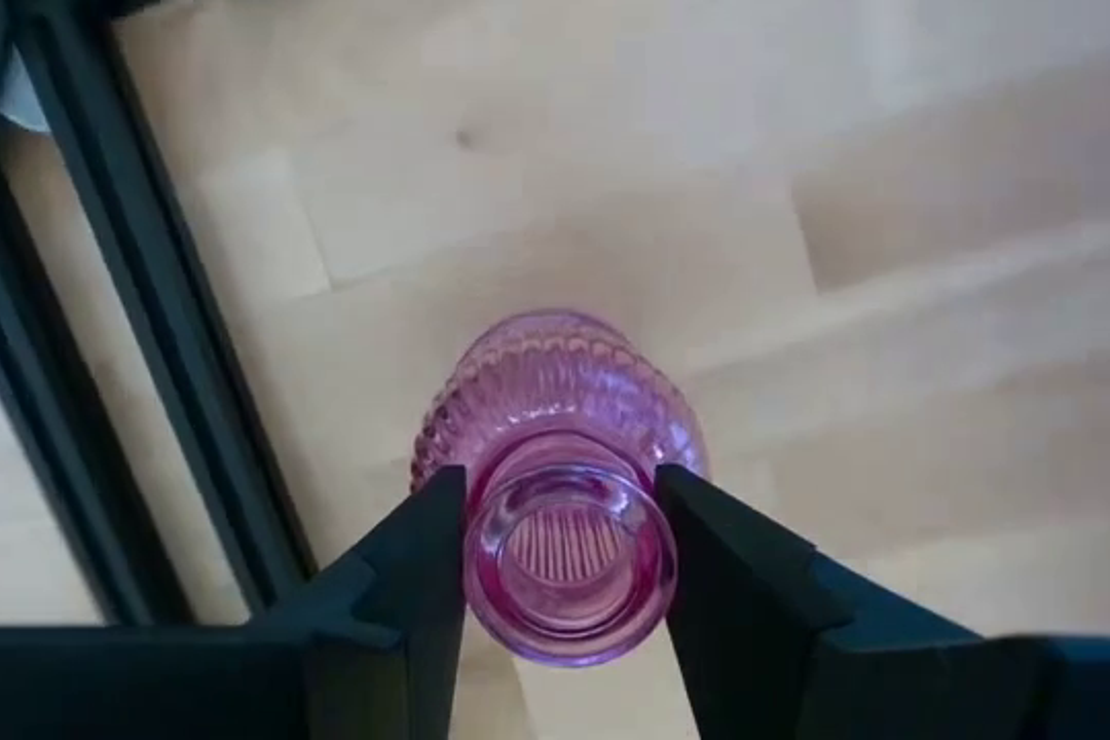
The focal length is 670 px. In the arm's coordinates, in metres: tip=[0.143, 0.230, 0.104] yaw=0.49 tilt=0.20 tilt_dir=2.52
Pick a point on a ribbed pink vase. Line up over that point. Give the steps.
Ribbed pink vase: at (560, 418)
Spot straight below the gripper: (556, 492)
Error right in the image: about 0.001 m
Error up in the image: about 0.012 m
Image right, in the arm's axes = (cos(yaw), sin(yaw)) = (cos(0.49), sin(0.49)) = (0.882, 0.471)
Image up, in the arm's axes = (-sin(yaw), cos(yaw)) = (-0.471, 0.882)
Move = error right * image right + error up * image up = 0.001 * (0.882, 0.471) + 0.012 * (-0.471, 0.882) = (-0.005, 0.011) m
New position = tip + move = (0.143, 0.230) + (-0.005, 0.011) = (0.138, 0.241) m
Distance to move = sqrt((-0.005)^2 + 0.011^2) = 0.012 m
Already lined up (within 0.02 m)? 0.012 < 0.02, so yes
